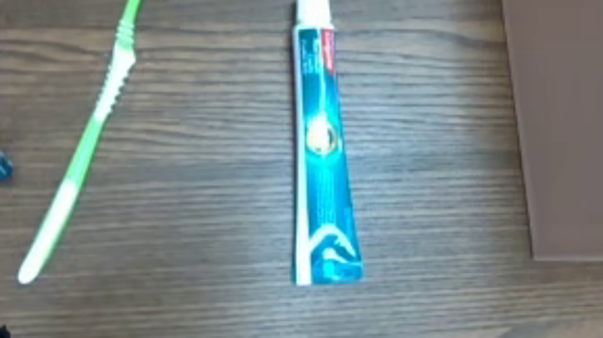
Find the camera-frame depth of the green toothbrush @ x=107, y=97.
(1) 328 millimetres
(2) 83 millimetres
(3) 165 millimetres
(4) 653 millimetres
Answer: (1) 328 millimetres
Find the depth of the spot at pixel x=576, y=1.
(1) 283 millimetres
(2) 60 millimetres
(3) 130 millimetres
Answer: (1) 283 millimetres
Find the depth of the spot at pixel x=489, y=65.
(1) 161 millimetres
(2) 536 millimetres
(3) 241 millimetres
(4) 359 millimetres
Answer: (4) 359 millimetres
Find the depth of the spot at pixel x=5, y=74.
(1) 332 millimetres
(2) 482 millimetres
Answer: (1) 332 millimetres
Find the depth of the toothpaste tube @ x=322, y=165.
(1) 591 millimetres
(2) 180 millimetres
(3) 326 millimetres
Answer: (3) 326 millimetres
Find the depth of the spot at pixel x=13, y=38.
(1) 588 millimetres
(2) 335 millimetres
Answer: (2) 335 millimetres
